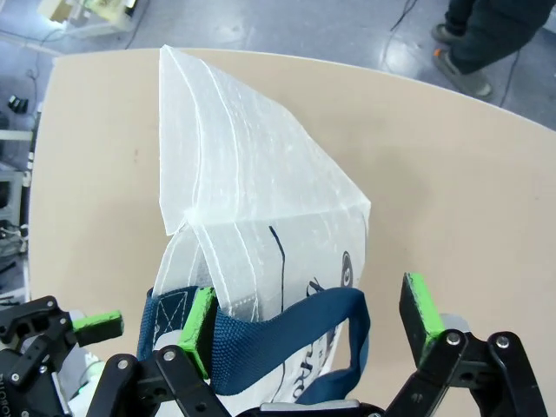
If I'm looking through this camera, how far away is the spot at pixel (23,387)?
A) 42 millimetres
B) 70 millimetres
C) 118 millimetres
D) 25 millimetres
C

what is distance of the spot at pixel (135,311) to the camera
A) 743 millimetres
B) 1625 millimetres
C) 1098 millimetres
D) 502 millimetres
D

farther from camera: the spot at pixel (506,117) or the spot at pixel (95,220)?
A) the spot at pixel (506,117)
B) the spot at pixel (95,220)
B

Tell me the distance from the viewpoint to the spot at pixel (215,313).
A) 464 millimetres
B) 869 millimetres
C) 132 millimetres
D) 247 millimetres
C

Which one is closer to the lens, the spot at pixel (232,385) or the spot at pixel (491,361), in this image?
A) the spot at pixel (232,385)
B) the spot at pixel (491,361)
B

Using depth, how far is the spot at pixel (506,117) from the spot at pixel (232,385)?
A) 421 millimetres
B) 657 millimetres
A

